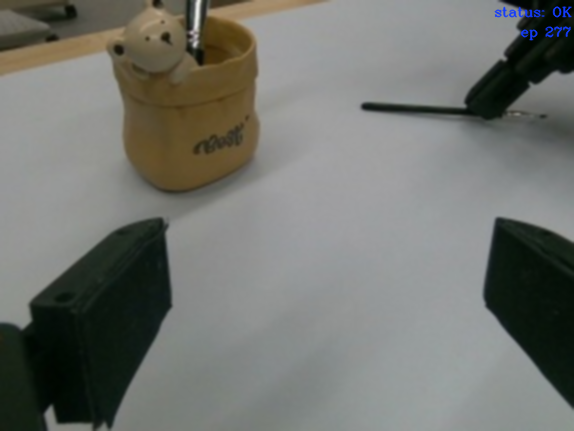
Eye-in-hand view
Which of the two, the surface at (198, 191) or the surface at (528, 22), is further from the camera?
The surface at (528, 22).
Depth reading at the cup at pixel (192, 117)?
About 20.6 centimetres.
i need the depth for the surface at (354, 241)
About 22.3 centimetres.
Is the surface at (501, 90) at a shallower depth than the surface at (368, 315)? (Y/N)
N.
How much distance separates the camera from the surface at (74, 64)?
About 34.3 centimetres.
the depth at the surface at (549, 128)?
About 32.0 centimetres.
